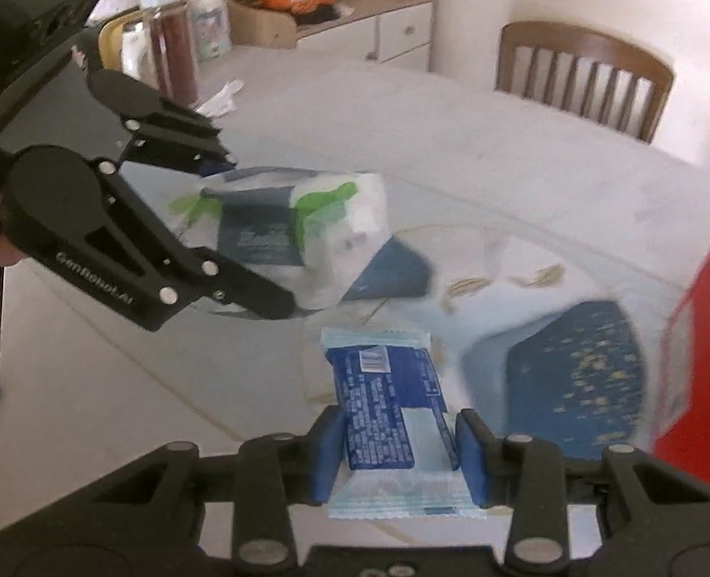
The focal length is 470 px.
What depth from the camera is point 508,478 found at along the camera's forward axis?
9.2 cm

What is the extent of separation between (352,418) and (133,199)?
0.396 feet

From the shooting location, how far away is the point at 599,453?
0.789 feet

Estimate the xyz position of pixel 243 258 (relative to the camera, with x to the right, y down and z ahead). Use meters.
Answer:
(-0.051, -0.014, 0.209)

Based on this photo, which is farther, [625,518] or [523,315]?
[523,315]

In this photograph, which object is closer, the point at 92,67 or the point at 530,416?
the point at 530,416

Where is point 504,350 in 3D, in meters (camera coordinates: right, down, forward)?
(0.100, 0.041, 0.301)

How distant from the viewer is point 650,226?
39.9 centimetres

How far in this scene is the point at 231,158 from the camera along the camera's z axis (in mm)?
239

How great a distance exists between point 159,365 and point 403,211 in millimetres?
243

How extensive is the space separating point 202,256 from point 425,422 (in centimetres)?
10.9

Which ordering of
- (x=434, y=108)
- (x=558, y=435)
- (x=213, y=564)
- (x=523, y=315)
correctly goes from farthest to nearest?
(x=434, y=108) → (x=523, y=315) → (x=558, y=435) → (x=213, y=564)

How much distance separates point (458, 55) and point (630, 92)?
0.517m

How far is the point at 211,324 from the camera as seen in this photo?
1.064 feet

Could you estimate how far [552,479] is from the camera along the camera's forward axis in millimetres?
73

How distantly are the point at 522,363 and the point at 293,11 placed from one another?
2.731 feet

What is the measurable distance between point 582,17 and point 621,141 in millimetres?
708

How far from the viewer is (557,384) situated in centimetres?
27.8

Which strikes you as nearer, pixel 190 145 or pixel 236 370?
pixel 190 145

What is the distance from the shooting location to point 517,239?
1.256 feet

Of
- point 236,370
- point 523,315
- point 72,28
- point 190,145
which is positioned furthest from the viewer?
point 523,315

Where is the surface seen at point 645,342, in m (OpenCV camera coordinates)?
(0.217, 0.039, 0.299)

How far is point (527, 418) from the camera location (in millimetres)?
263
